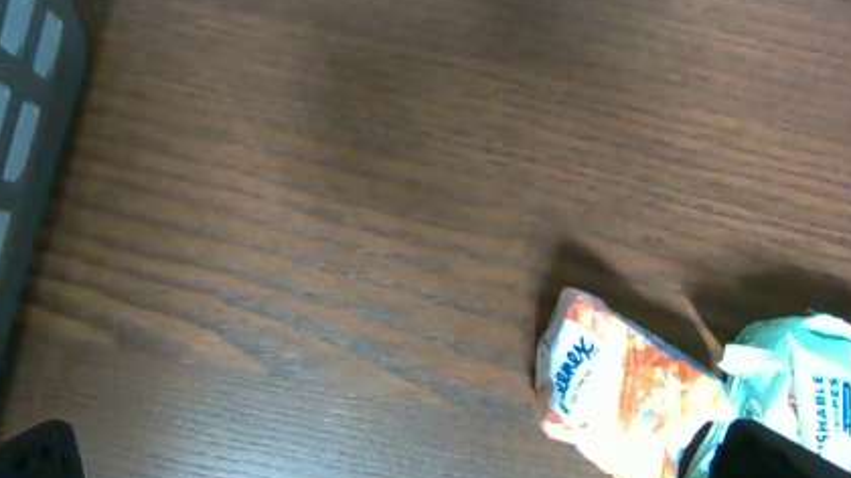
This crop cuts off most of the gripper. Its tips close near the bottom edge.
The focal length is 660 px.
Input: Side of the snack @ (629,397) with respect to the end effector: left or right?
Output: right
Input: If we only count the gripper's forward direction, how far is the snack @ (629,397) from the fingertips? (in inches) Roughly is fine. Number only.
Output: 4
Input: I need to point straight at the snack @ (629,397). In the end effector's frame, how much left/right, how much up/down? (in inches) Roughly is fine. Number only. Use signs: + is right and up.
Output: 3, -3
